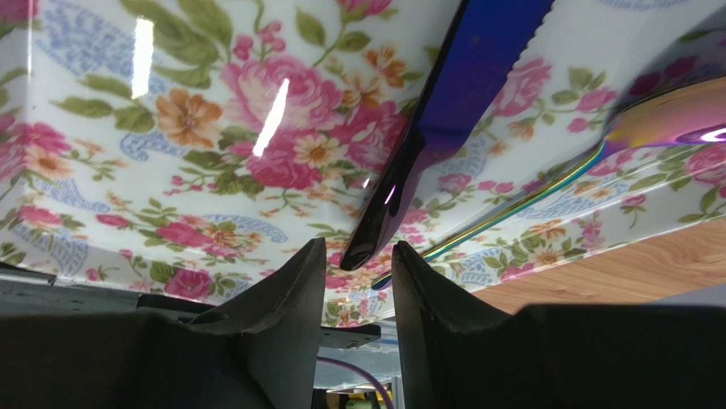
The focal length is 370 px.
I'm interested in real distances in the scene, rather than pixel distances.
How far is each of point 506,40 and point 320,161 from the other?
67 mm

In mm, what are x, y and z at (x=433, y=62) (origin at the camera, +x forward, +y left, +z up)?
(92, -19, 35)

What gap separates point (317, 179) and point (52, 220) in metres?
0.131

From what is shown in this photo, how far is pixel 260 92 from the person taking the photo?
0.330 feet

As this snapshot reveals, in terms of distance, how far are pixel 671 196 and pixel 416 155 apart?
10.4 cm

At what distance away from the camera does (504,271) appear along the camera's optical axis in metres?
0.188

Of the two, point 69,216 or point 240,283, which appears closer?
point 69,216

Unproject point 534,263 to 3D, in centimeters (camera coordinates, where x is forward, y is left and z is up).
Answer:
(17.8, -8.6, -2.9)

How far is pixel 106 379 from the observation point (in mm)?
31

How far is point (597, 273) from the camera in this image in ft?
0.739

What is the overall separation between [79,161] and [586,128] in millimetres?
171

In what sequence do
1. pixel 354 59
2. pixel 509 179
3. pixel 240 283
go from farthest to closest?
pixel 240 283, pixel 509 179, pixel 354 59

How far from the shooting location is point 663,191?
5.52 inches

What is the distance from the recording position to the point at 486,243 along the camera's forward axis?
185 mm

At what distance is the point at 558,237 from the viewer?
168 mm

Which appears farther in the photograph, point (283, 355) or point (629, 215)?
point (629, 215)

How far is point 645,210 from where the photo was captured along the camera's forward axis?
0.476 feet
